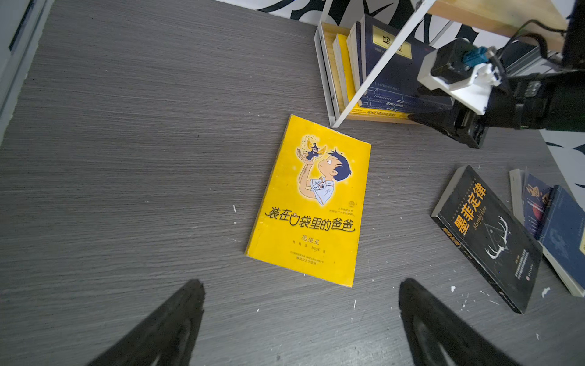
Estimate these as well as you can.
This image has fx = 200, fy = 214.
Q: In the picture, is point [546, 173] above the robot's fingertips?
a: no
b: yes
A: b
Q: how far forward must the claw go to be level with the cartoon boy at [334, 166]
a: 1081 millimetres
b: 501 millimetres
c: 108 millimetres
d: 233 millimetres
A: d
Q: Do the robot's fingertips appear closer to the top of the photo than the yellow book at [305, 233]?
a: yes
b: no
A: b
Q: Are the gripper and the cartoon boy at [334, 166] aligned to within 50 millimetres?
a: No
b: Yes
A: a
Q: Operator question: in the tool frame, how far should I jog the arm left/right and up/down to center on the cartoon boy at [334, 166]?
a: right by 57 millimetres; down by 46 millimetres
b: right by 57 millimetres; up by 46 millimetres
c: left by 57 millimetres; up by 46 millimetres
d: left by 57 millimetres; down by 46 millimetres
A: a
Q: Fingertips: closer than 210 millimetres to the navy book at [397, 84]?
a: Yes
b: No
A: b
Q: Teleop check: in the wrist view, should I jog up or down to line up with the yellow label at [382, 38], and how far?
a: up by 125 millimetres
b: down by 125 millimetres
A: a
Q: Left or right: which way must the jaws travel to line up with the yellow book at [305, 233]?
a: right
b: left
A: a
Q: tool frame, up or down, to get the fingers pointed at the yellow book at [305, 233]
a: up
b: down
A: b
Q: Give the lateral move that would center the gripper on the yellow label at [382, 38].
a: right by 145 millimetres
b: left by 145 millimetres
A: a
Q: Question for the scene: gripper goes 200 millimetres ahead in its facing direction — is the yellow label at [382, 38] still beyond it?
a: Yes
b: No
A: a
